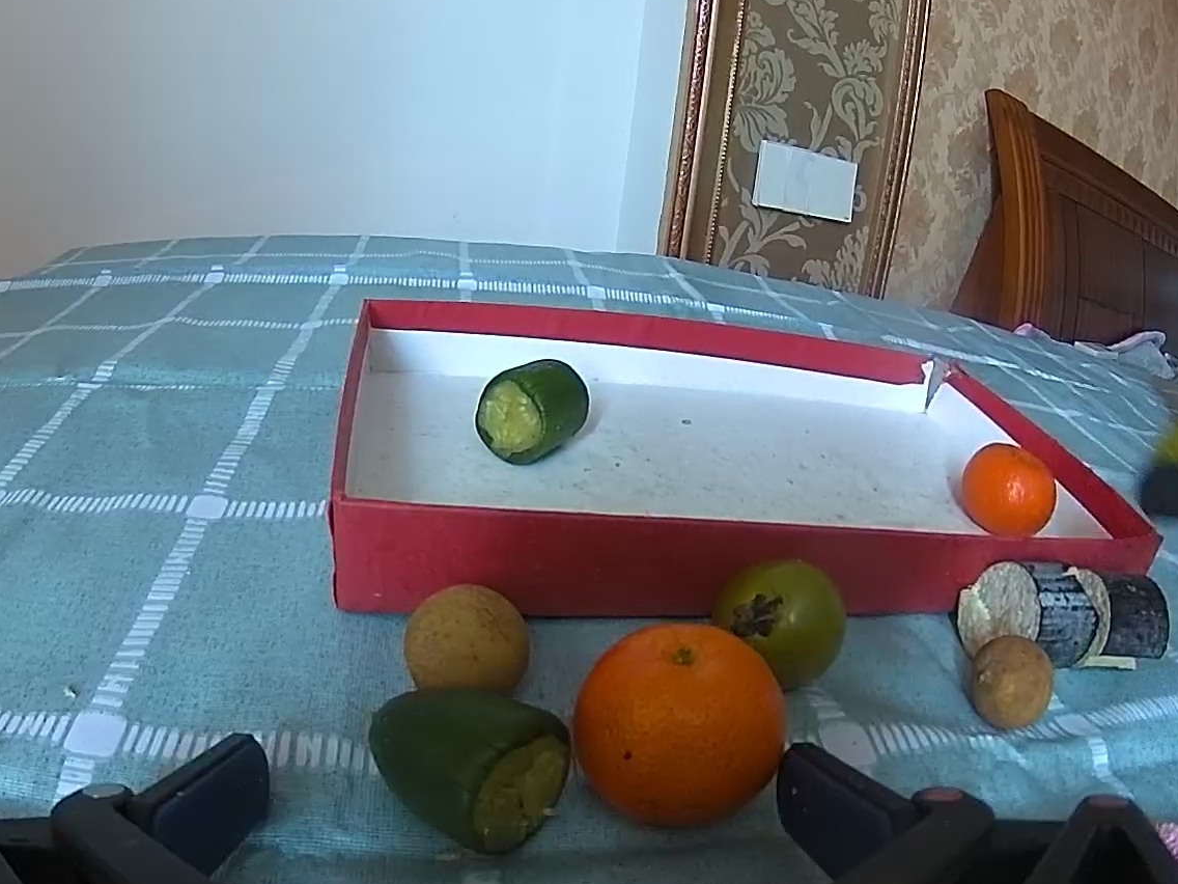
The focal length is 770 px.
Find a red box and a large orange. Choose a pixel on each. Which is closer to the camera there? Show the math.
Red box: pixel (726, 447), depth ≈ 30.9 cm
Large orange: pixel (679, 715), depth ≈ 13.7 cm
Comparison: 13.7 < 30.9
Answer: large orange
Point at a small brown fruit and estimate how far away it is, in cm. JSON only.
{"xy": [1008, 672], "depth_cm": 17.6}
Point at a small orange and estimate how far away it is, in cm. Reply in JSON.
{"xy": [1008, 490], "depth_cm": 26.1}
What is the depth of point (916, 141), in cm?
94.9
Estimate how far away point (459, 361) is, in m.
0.34
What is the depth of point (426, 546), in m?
0.18
